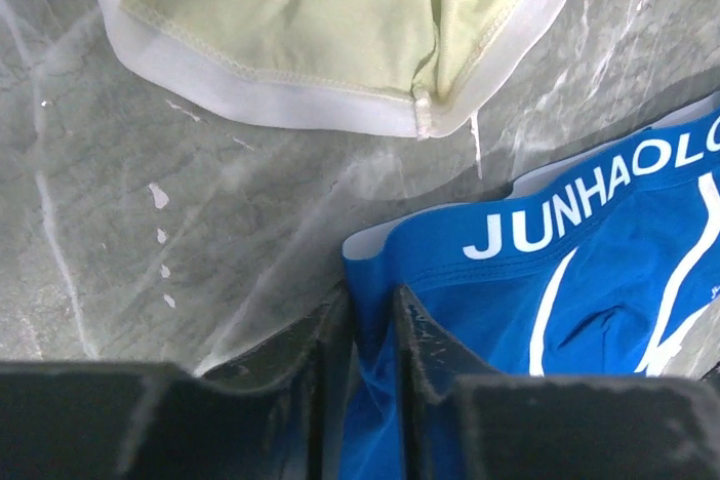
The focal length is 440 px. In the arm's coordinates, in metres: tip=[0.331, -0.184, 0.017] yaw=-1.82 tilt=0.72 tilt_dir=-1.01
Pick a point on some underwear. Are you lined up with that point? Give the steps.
Underwear: at (570, 274)
Going straight down, the gripper lands at: (371, 288)
Error right in the picture ≈ 0.104 m
Error up in the picture ≈ -0.020 m (as if seen from straight overhead; perspective puts the point's pixel above the landing spot)
Picture right, in the arm's axes = (cos(yaw), sin(yaw)) = (cos(-1.82), sin(-1.82)) = (-0.247, -0.969)
Picture up, in the arm's axes = (-sin(yaw), cos(yaw)) = (0.969, -0.247)
Move = error right · picture right + error up · picture up = 0.104 · (-0.247, -0.969) + (-0.020) · (0.969, -0.247) = (-0.045, -0.096) m
New position = tip + move = (0.331, -0.184) + (-0.045, -0.096) = (0.286, -0.280) m
Length of the move = √((-0.045)² + (-0.096)²) = 0.106 m
Lined up (within 0.02 m)? 0.106 ≥ 0.02, so no
